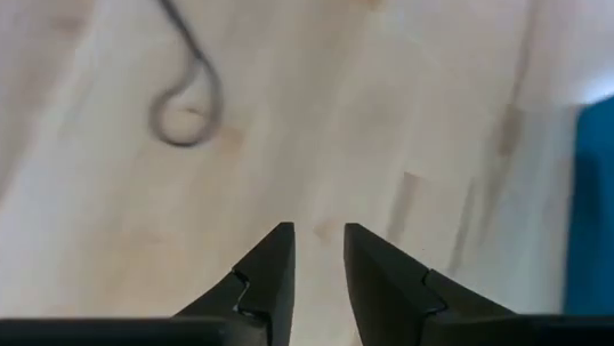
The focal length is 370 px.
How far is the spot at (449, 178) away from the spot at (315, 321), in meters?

Around 0.109 metres, point to point.

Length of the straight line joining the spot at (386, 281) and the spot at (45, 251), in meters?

Estimated: 0.157 metres.

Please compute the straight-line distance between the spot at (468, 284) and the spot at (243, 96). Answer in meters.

The distance is about 0.163 metres.

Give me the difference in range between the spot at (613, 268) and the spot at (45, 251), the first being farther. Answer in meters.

Around 0.044 metres, I think.

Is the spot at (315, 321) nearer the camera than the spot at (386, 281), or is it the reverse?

Should be the spot at (386, 281).

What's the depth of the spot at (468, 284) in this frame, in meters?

0.213 metres.

